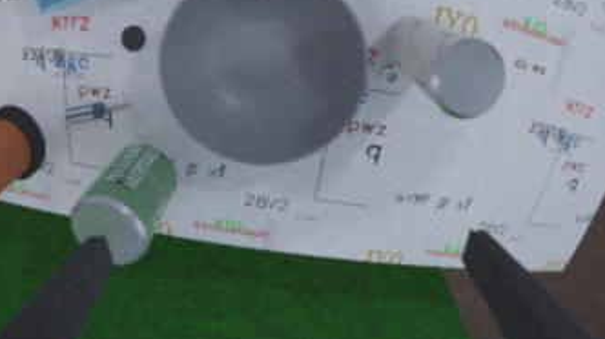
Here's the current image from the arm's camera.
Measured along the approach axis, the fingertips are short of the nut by 264 millimeters.
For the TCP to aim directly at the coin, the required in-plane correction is 142 millimeters left and 20 millimeters up.
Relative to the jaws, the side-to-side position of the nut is 99 millimeters right.
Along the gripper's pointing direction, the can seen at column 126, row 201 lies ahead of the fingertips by 177 millimeters.
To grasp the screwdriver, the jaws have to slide left.
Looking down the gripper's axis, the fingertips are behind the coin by 275 millimeters.
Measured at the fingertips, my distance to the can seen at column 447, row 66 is 169 millimeters.
